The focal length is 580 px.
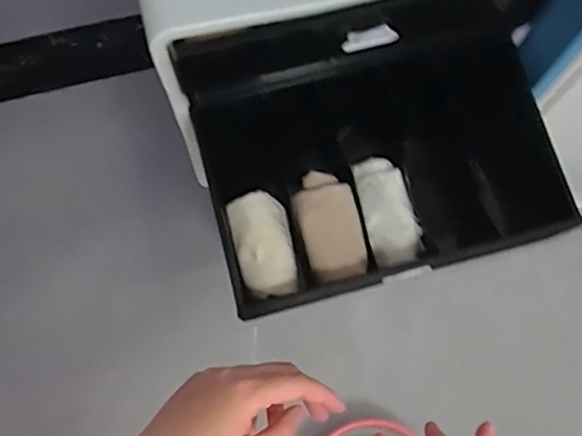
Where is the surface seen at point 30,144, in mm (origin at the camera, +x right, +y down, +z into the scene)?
(-643, -181, 1439)

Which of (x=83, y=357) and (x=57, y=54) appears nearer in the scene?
(x=83, y=357)

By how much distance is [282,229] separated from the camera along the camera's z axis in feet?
1.75

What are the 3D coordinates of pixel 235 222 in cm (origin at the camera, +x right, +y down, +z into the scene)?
(-5.1, 0.5, 53.5)

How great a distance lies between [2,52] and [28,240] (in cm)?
47.9

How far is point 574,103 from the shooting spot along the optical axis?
113.4 centimetres

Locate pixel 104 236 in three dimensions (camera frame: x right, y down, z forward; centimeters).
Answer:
(-43.7, 4.4, 136.7)

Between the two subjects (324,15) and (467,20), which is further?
(467,20)

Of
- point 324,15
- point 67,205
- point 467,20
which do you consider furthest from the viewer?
point 67,205

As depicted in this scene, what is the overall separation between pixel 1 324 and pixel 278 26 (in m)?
1.12

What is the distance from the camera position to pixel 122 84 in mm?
1443

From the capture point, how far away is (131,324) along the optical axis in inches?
50.92

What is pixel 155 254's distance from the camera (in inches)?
52.54

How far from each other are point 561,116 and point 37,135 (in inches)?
47.17

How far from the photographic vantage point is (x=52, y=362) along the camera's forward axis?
125.2 cm

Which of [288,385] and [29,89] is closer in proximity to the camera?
[288,385]

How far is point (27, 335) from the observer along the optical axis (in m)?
1.28

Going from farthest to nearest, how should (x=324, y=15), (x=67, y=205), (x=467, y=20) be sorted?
(x=67, y=205)
(x=467, y=20)
(x=324, y=15)

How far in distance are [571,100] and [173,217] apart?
87.9 centimetres

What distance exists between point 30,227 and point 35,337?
0.27m

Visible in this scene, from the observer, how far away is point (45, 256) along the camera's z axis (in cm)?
135.5

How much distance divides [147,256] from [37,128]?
442 mm

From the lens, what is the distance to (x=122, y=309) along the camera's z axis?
4.294 ft
